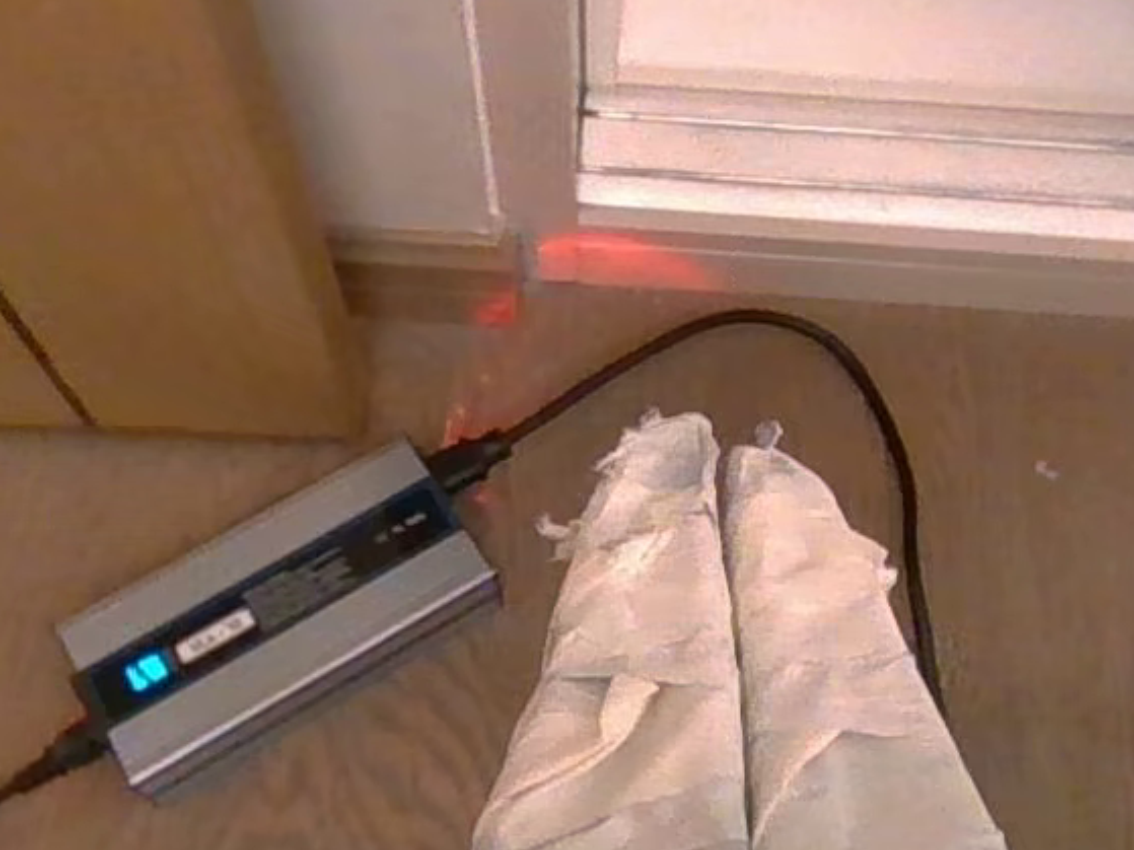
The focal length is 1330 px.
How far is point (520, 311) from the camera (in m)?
0.836
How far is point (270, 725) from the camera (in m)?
0.702
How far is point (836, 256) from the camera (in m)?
0.807
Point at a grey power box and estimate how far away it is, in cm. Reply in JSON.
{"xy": [347, 573], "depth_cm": 71.4}
